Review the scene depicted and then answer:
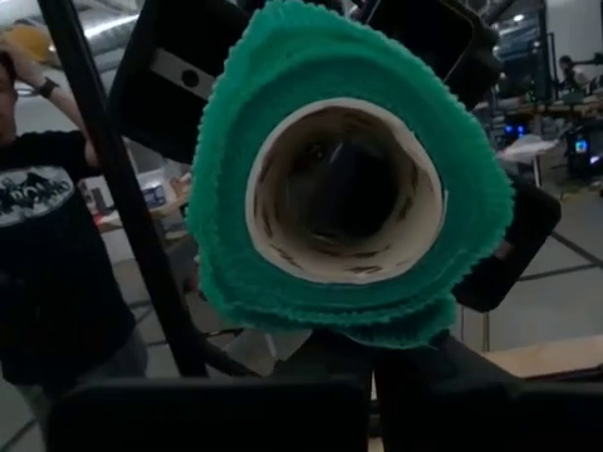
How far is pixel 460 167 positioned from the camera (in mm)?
66

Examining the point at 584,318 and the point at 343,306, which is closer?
the point at 343,306

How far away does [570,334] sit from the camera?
193.8 centimetres

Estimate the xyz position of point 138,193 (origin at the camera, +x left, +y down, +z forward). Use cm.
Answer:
(24.9, -4.9, 63.7)

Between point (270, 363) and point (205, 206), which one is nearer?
point (205, 206)

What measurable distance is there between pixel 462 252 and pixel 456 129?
0.02 m

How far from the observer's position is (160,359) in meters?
2.88

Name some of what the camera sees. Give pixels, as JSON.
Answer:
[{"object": "person", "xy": [30, 226]}, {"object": "hollow core", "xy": [344, 190]}]

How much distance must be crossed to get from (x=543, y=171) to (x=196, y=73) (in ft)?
16.10

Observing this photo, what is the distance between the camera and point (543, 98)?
4.38 metres

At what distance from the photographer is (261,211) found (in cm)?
7.3

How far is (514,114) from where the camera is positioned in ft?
14.29

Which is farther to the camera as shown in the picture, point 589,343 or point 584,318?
point 584,318

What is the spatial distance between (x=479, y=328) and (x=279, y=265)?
235.6 cm

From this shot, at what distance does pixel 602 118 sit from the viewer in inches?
144.90

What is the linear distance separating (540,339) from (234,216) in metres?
2.33

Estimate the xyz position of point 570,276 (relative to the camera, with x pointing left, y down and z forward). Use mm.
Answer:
(-1702, 322, 2434)

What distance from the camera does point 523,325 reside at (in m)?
2.12
